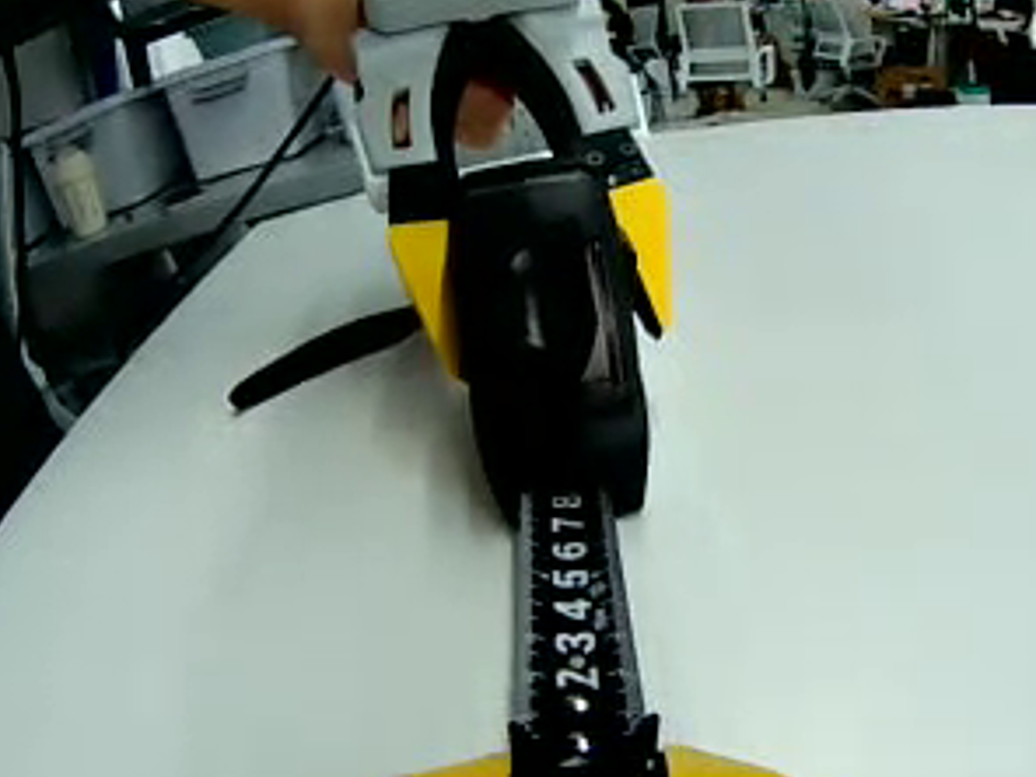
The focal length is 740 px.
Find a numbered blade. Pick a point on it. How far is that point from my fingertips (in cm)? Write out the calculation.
Where the fingertips would meet: pixel (619, 741), depth ≈ 12.5 cm
Numbered blade: pixel (586, 740), depth ≈ 11.7 cm
Forward = object depth − fingertip depth = 11.7 − 12.5 = -0.8 cm
Right of the fingertips ≈ -0.6 cm
Down from the fingertips ≈ -0.4 cm
Total distance = √(forward² + right² + down²) = √((-0.8)² + (-0.6)² + (-0.4)²) = 1.1 cm
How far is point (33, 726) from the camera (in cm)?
13.9
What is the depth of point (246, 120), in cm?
125.3
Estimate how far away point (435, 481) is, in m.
0.219
